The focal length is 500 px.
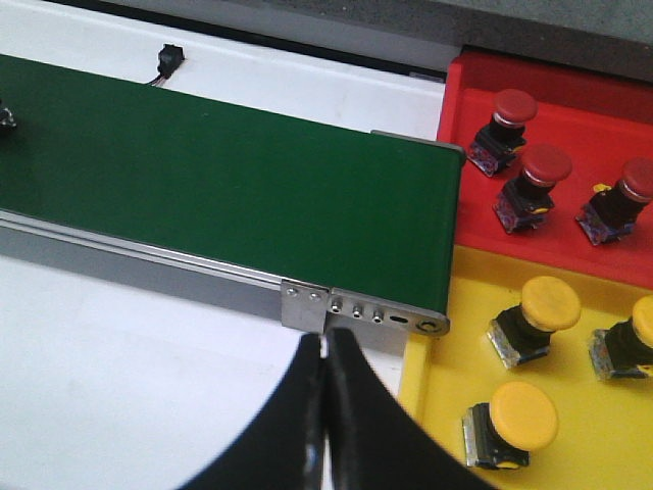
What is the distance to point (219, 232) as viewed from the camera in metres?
0.349

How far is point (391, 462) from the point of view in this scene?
2.58 inches

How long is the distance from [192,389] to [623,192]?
1.173 feet

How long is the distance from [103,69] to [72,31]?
0.082 m

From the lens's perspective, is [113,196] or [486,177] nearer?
[113,196]

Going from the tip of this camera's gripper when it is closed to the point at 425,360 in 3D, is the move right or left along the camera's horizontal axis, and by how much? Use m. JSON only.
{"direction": "right", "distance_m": 0.069}

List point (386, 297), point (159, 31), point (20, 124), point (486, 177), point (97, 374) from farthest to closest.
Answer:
point (159, 31) > point (486, 177) > point (20, 124) > point (97, 374) > point (386, 297)

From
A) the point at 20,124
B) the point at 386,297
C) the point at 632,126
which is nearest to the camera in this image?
the point at 386,297

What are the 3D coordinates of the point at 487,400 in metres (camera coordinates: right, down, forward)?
(0.116, 0.119, 0.359)

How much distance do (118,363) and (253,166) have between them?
17.3 cm

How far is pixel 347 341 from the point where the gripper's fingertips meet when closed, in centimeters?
1.4

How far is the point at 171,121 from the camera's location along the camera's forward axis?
0.406m

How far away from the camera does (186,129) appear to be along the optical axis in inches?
15.82

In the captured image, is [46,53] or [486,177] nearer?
[486,177]

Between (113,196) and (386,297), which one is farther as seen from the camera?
(113,196)

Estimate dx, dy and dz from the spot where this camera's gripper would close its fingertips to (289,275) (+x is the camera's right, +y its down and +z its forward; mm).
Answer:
(-26, -4, 217)

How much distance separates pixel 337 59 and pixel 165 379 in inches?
15.35

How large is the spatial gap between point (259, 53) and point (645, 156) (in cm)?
41.9

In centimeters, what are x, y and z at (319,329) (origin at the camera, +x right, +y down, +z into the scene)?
(-0.3, 7.2, 37.7)

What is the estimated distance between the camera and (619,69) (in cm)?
48.9

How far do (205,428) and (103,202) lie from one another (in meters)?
0.171

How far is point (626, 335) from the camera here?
342mm

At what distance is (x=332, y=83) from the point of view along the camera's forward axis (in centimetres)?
54.9

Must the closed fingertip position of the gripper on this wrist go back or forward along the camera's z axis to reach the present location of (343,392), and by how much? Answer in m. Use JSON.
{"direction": "back", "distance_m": 0.031}

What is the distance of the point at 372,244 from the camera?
0.351 m

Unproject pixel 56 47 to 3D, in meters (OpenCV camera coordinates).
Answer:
(-0.294, -0.205, 0.559)

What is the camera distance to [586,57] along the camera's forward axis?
486 mm
